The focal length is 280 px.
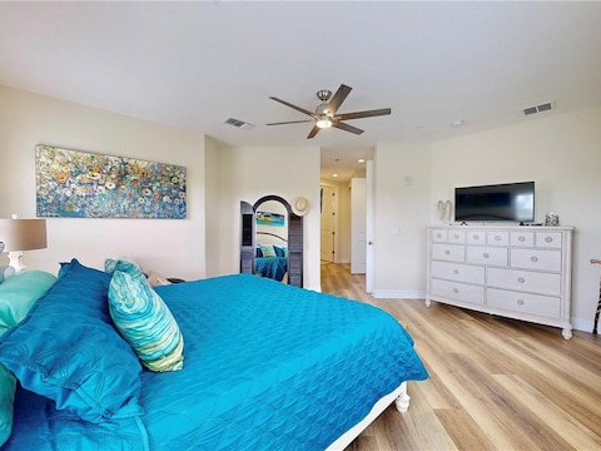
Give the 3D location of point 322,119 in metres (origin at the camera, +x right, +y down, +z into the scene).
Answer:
(0.20, -0.96, 2.51)

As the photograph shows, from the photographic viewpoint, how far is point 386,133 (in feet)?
12.6

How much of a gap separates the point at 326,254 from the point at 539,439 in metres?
6.16

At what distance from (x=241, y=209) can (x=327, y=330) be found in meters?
3.39

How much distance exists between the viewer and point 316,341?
1.33 m

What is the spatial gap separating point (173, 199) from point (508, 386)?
3858 mm

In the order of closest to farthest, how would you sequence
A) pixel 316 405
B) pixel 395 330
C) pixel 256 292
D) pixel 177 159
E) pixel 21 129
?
1. pixel 316 405
2. pixel 395 330
3. pixel 256 292
4. pixel 21 129
5. pixel 177 159

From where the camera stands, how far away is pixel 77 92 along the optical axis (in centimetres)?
271

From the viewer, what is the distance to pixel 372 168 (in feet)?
15.6

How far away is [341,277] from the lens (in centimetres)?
598

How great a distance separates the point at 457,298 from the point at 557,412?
1922 millimetres

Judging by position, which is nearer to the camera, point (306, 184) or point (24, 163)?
point (24, 163)

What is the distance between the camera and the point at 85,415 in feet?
2.56

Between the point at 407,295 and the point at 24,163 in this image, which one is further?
the point at 407,295

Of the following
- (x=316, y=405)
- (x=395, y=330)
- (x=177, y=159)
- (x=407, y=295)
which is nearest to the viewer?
(x=316, y=405)

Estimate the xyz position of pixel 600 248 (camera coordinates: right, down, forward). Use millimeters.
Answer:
(3249, 252, 2915)

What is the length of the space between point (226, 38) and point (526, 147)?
3.63 m

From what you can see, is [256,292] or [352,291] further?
[352,291]

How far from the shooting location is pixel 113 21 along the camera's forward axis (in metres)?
1.80

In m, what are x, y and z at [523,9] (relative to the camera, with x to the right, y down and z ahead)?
(1.33, -1.28, 1.61)

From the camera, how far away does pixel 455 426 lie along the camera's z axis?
1.61 meters

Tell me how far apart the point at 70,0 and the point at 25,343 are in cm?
194

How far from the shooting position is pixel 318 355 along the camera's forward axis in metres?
1.24
